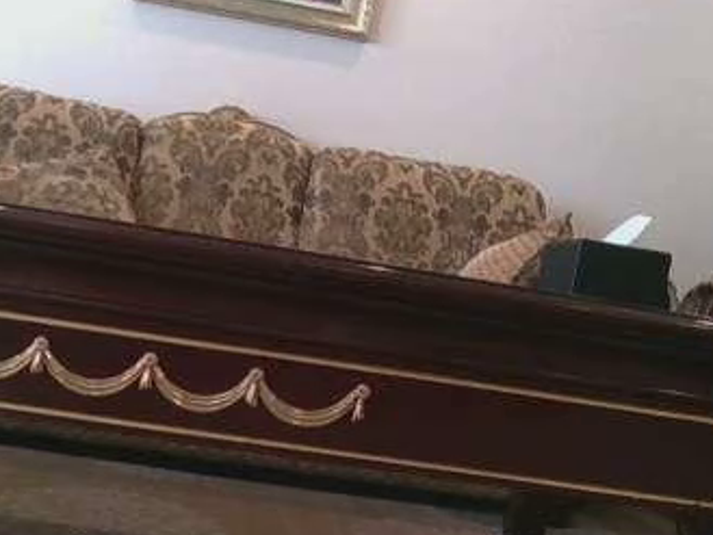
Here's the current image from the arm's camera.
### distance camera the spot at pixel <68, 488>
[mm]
The depth is 1636 millimetres.

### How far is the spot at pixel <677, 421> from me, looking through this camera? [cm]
About 92.3 centimetres.

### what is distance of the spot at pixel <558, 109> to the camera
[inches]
It's 122.2 inches away.

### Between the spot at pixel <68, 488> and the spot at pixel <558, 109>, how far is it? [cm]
Roughly 217.2 centimetres in a straight line.

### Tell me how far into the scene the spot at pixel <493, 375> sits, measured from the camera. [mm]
I'd say 884 millimetres.

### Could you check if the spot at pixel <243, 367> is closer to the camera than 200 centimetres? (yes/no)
yes

